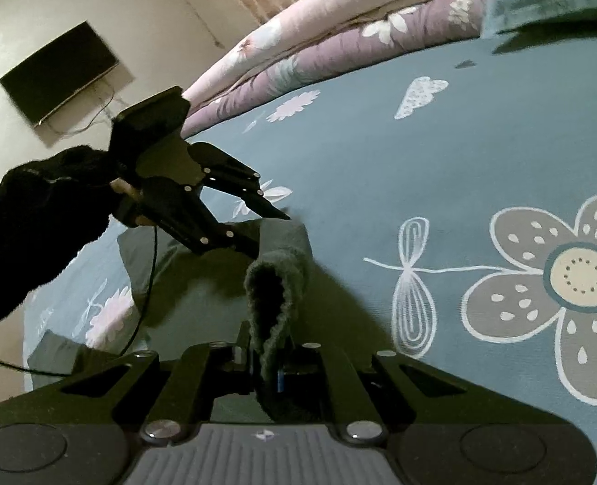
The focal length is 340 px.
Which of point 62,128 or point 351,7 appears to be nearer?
point 351,7

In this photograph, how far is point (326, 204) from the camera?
0.364 m

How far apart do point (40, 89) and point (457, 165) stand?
223.2 cm

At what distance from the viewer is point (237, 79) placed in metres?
1.009

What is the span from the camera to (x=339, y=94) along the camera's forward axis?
64.1 cm

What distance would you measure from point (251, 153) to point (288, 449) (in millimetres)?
652

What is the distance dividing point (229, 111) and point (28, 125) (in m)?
1.482

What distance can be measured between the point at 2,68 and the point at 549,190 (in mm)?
2506

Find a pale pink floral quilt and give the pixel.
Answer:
[300, 10]

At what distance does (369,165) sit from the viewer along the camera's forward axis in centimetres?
37.4

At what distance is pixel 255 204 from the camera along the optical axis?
0.361 metres

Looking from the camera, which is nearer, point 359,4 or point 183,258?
point 183,258

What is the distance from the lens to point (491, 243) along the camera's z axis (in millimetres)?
211

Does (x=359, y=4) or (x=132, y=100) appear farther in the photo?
(x=132, y=100)

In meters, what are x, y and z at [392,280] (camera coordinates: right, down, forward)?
(0.068, 0.027, 0.240)

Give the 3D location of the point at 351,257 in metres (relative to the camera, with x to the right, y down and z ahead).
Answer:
(0.044, 0.012, 0.284)

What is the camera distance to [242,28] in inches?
97.04

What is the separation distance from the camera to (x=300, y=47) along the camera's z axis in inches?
31.71

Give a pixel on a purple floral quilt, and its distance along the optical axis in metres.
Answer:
(322, 51), 0.753 metres
